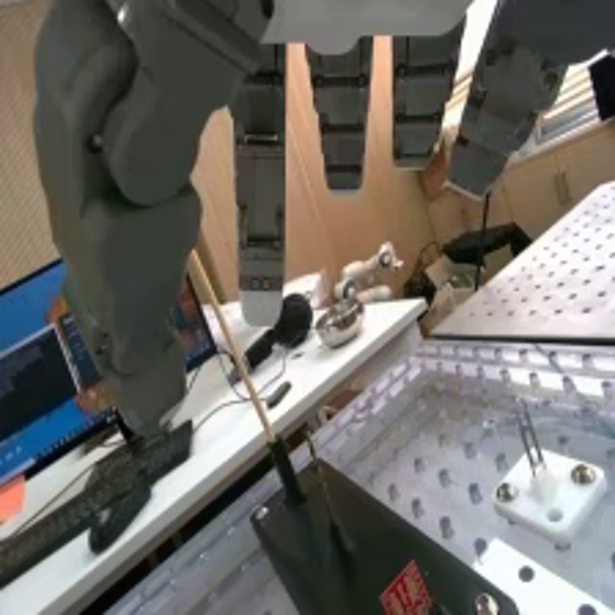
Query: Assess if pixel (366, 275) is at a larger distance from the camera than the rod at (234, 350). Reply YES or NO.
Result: YES.
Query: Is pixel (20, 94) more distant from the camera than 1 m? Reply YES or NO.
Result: YES.
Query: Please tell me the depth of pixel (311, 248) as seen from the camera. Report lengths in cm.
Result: 288.3 cm.
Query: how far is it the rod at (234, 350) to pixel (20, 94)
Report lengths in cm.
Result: 280.5 cm.
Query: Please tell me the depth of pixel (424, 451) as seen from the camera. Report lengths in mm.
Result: 269 mm.
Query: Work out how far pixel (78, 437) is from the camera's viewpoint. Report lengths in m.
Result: 0.870 m.
